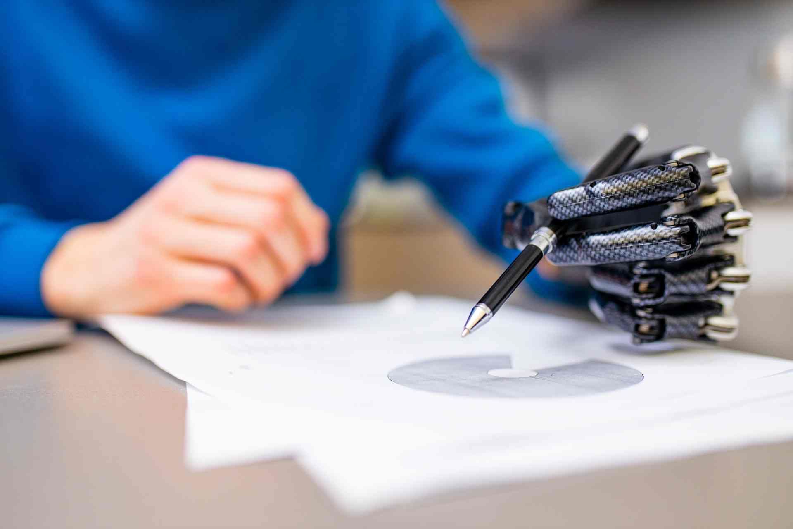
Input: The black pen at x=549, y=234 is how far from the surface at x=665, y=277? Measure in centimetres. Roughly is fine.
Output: 6 cm
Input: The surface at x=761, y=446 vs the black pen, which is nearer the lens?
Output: the surface at x=761, y=446
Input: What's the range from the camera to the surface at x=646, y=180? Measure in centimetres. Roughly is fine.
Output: 45 cm
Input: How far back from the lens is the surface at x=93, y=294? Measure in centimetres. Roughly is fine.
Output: 64 cm
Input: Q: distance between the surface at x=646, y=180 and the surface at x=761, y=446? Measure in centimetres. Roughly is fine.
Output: 14 cm
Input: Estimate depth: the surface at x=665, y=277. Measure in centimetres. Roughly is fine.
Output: 48 cm
